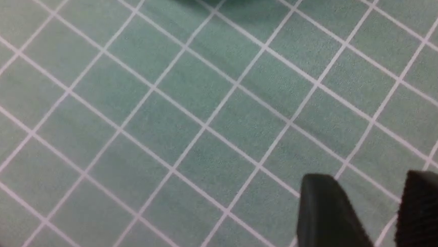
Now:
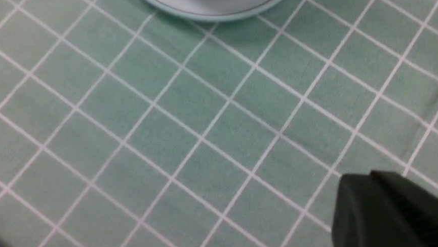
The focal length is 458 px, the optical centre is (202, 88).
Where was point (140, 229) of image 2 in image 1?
[136, 224]
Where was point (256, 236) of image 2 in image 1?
[263, 232]
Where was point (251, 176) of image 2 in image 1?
[258, 168]
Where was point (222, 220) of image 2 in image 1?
[226, 216]
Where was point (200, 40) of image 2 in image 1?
[205, 17]
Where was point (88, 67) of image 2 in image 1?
[83, 46]
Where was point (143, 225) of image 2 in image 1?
[140, 220]
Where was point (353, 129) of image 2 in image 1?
[371, 118]
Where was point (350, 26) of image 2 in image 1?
[369, 4]
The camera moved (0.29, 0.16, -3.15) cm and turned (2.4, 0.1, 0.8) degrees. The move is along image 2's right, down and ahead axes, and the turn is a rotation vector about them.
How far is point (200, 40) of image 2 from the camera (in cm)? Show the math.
Match in image 1: (205, 17)
Lens distortion: small
Corrected for the turn = (205, 17) rotated by (-2.4, -0.1, -0.8) degrees = (203, 37)
Disparity in x = 203 − 200 = 3 px, too small to triangulate
Estimated depth ≈ 39.1 cm
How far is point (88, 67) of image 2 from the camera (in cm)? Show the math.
Match in image 1: (83, 46)
Lens distortion: small
Corrected for the turn = (83, 46) rotated by (-2.4, -0.1, -0.8) degrees = (82, 67)
Disparity in x = 82 − 88 = -6 px, too small to triangulate
Estimated depth ≈ 37.9 cm
